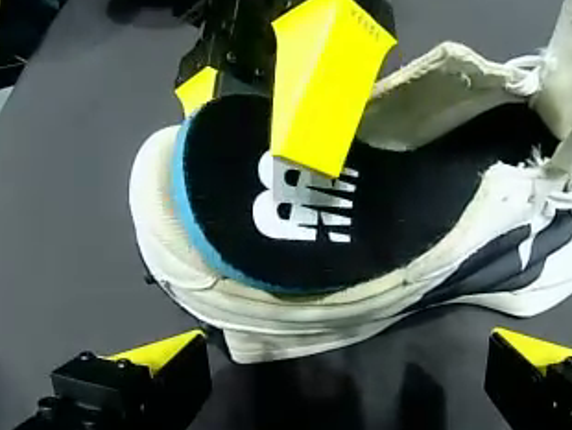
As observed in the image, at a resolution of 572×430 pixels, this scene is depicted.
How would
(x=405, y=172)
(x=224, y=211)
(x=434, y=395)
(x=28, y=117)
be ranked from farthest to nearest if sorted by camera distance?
(x=28, y=117), (x=434, y=395), (x=405, y=172), (x=224, y=211)

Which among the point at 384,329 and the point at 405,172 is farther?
the point at 384,329

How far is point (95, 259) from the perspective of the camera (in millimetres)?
229

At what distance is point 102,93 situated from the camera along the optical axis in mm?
291

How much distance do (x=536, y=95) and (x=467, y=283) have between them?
83mm

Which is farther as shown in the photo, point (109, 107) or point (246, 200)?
point (109, 107)

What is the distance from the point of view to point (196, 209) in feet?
0.27

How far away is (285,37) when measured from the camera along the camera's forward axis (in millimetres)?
92

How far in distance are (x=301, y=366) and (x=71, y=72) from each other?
320mm

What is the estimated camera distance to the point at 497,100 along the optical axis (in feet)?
0.44

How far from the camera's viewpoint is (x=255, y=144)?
0.09 m

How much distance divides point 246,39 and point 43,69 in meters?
0.32

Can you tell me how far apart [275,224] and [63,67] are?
344mm

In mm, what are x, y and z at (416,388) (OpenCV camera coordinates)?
(63, 89, 176)

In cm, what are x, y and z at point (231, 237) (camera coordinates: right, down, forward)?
(-1.2, 0.5, 8.5)

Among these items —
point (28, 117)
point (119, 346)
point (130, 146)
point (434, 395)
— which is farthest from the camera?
point (28, 117)

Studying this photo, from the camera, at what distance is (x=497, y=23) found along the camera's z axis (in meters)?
0.28

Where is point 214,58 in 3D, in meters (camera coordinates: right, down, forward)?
(-0.025, -0.051, 0.122)

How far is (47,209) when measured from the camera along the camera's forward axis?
0.820ft

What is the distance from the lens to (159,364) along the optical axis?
0.319 feet

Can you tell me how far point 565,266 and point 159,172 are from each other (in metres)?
0.18
